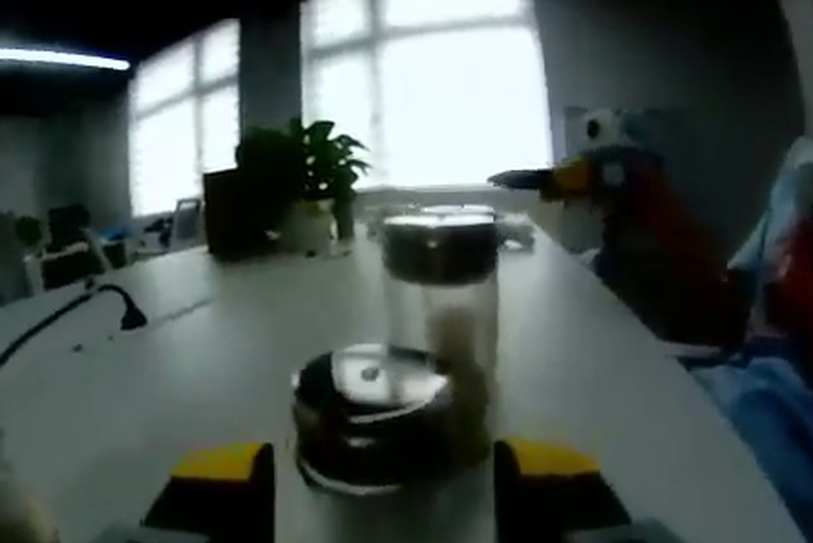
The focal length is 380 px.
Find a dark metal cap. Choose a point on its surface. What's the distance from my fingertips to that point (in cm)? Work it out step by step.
Where the fingertips would meet: pixel (378, 423), depth ≈ 12.4 cm
Dark metal cap: pixel (439, 245), depth ≈ 15.5 cm
Ahead = object depth - fingertip depth = 15.5 - 12.4 = 3.1 cm
Right of the fingertips ≈ 2.4 cm
Down from the fingertips ≈ -6.3 cm
Distance = √(ahead² + right² + down²) = √(3.1² + 2.4² + (-6.3)²) = 7.4 cm
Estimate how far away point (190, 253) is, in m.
1.110
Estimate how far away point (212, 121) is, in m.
2.970
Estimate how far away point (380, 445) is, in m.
0.086
